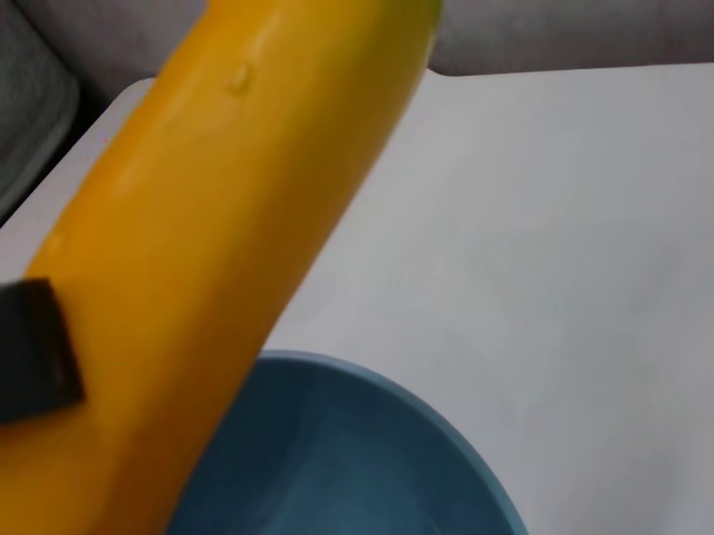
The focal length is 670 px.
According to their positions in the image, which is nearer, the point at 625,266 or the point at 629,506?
the point at 629,506

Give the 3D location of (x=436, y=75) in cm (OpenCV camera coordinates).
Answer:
(5.9, -16.0, 55.8)

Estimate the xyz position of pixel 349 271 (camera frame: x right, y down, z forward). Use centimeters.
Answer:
(-1.0, 0.2, 44.7)

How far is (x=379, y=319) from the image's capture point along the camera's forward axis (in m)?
0.412

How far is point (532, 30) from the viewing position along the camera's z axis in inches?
19.49

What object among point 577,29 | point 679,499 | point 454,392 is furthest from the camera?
point 577,29

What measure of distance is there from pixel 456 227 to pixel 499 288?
6.0 cm

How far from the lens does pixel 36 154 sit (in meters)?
0.748

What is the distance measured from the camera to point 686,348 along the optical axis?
12.86 inches

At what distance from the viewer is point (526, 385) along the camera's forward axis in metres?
0.347

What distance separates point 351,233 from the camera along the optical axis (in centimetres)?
46.8

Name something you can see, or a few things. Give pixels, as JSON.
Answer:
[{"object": "banana", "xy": [223, 256]}]

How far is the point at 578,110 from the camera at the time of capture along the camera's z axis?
1.502ft

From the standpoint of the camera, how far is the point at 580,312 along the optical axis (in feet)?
1.186

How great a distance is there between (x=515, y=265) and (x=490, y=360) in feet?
0.212

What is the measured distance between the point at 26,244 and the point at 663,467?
0.569m

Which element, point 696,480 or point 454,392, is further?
point 454,392

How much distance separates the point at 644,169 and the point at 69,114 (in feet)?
2.118
